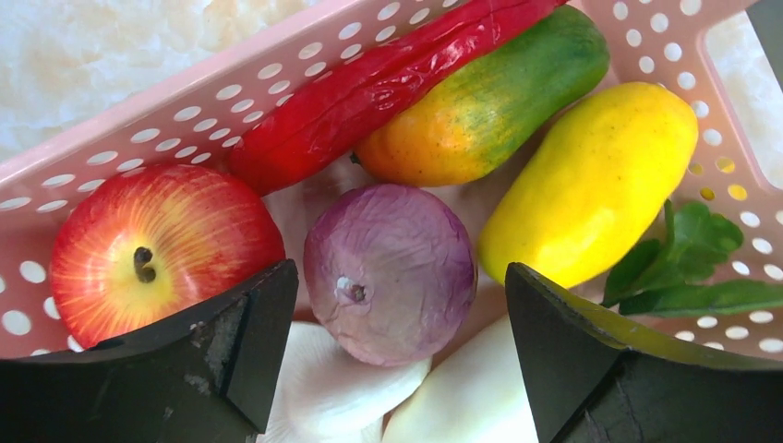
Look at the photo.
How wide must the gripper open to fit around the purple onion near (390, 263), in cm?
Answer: About 6.7 cm, judging by the image.
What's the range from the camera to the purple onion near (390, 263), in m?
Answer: The camera is 0.144 m from the purple onion near (390, 263).
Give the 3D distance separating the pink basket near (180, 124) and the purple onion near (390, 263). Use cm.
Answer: My estimate is 8.4 cm.
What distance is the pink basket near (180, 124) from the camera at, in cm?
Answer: About 13.0 cm.
